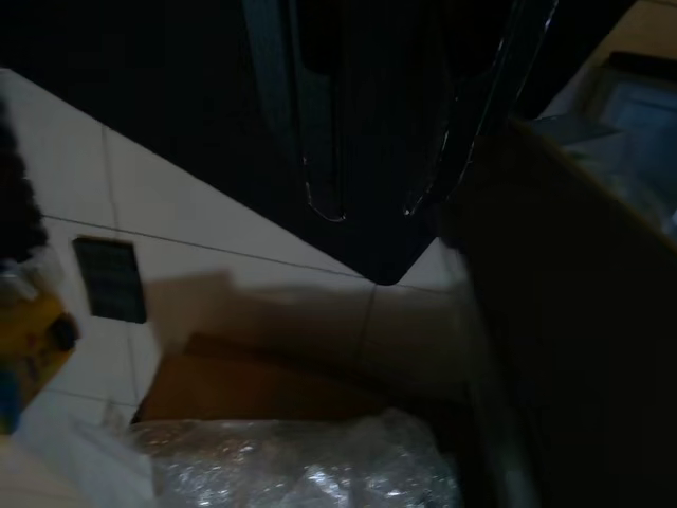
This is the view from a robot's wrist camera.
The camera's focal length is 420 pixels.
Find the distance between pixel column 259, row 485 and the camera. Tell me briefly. The distance from the camera to pixel column 259, row 485 is 662 mm.
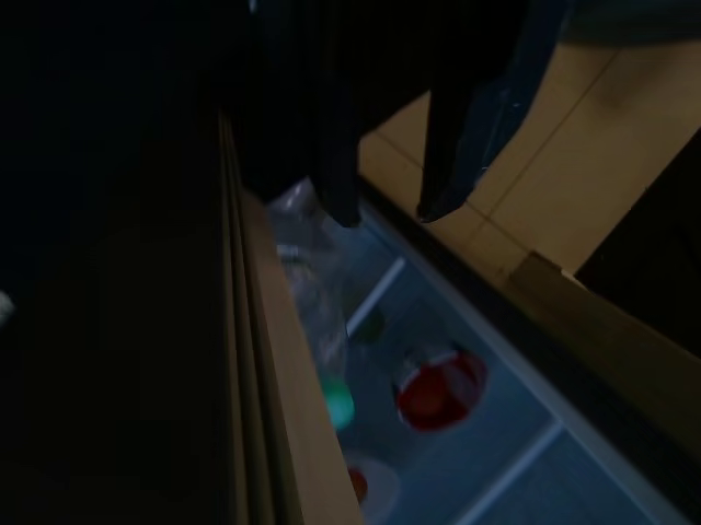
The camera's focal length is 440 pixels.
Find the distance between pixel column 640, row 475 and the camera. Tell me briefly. The distance from the camera to pixel column 640, row 475 is 206 mm.
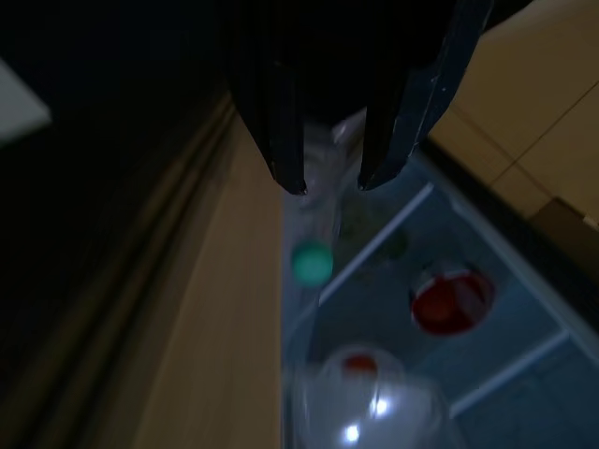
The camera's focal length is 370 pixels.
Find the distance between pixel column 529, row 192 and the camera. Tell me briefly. The distance from the camera to pixel column 529, row 192 is 875 mm.
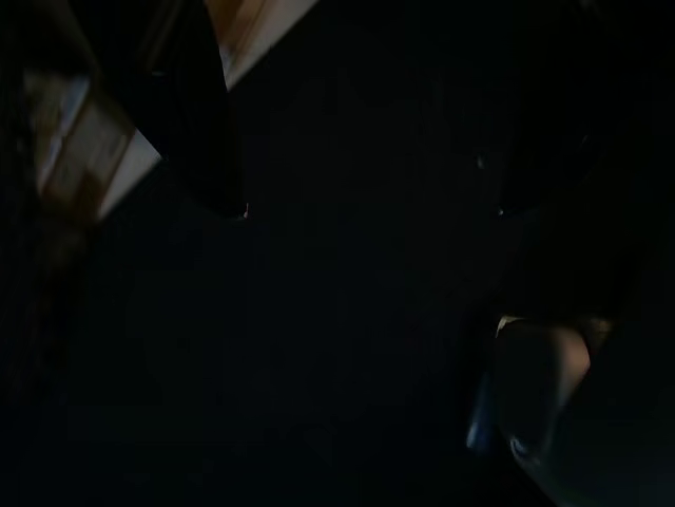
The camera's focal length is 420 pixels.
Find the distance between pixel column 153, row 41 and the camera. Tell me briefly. The distance from the camera to pixel column 153, row 41 is 64 mm.
